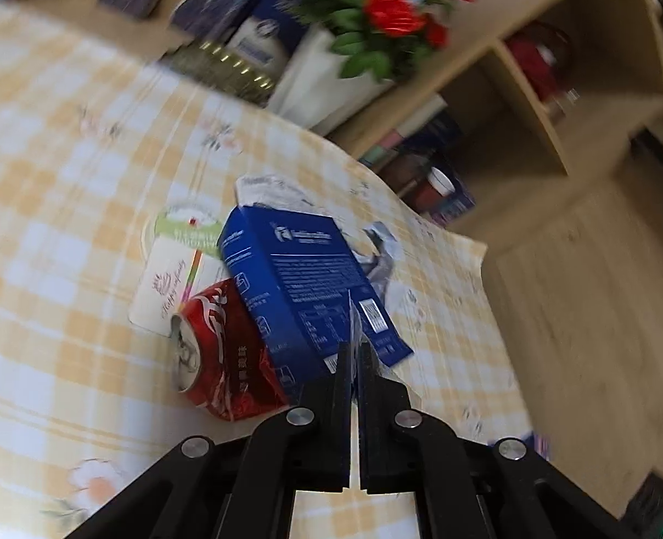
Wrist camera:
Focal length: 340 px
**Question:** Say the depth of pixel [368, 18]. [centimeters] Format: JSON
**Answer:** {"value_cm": 36.0}

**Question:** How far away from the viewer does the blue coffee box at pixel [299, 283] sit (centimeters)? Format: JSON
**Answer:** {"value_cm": 23.6}

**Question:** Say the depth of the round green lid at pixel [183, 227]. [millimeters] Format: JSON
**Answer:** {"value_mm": 258}

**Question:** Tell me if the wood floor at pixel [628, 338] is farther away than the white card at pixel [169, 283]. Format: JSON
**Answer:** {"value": true}

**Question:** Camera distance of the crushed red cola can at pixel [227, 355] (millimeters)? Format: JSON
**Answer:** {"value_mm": 203}

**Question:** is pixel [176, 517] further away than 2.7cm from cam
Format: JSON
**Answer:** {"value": true}

